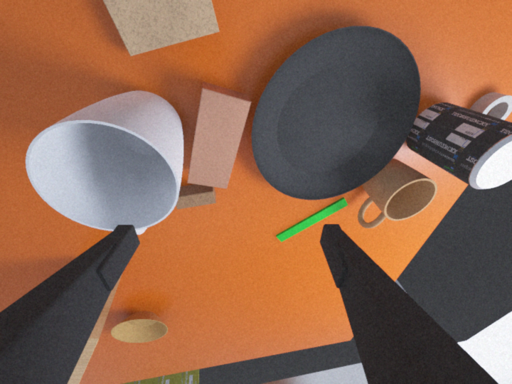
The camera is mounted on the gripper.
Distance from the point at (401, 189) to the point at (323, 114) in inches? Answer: 8 inches
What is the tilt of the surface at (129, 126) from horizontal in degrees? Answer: 90 degrees
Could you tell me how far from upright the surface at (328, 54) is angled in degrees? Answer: 65 degrees
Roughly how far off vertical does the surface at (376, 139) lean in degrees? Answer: 67 degrees
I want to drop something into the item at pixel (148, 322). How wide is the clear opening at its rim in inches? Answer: 4 inches
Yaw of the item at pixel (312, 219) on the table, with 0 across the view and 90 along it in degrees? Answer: 33 degrees
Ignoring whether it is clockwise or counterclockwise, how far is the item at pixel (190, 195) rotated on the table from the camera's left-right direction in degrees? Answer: 4 degrees
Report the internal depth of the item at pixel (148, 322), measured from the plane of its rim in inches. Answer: 1 inch
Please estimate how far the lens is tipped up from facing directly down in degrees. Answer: 38 degrees
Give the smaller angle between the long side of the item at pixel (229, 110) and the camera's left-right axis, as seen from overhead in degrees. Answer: 72 degrees
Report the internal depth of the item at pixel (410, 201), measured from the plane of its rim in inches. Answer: 2 inches
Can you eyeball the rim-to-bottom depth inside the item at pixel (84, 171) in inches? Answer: 5 inches
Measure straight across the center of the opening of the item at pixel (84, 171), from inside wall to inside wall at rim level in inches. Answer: 4 inches
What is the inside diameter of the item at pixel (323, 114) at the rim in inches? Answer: 8 inches
